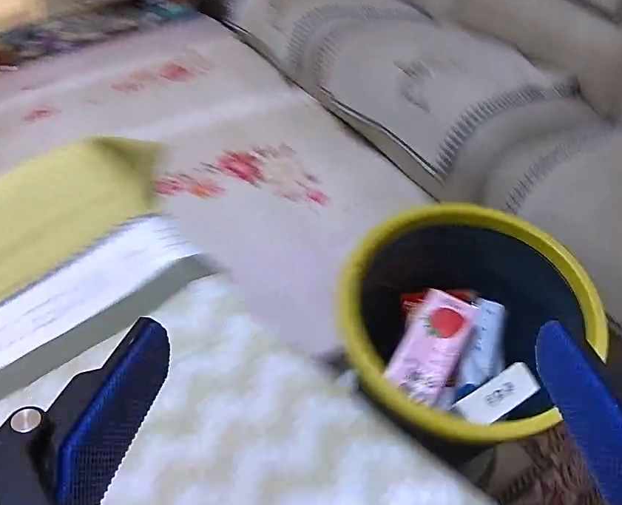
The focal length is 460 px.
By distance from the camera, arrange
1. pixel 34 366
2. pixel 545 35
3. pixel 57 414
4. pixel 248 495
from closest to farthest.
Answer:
pixel 57 414
pixel 248 495
pixel 34 366
pixel 545 35

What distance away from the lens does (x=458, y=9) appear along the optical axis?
1398 millimetres

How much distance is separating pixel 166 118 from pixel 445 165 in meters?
0.904

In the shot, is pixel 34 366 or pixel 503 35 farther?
pixel 503 35

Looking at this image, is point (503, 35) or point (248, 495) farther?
point (503, 35)

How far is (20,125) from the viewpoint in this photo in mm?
1364

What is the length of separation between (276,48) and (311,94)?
0.735ft

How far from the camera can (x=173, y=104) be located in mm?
1430

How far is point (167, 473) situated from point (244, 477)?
0.039 metres

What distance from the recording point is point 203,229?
1.032 m

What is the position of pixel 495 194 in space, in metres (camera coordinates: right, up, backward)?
(0.380, 0.114, -0.878)

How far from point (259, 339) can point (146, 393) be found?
0.162 meters

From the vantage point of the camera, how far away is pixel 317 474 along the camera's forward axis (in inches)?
8.19

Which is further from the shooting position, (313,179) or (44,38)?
(44,38)

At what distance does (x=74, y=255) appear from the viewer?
0.288 m

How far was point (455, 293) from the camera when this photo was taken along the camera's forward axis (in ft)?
1.472

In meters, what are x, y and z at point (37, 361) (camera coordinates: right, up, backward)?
(-0.167, -0.070, -0.236)

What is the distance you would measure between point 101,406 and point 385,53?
47.51 inches

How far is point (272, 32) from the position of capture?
1.485 m

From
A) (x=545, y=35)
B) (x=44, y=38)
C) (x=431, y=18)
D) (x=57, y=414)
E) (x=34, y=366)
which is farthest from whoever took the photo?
(x=44, y=38)

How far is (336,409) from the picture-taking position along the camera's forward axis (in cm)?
23.3

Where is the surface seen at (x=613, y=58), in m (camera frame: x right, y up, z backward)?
(0.846, 0.527, -0.980)

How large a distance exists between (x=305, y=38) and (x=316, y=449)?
4.508ft
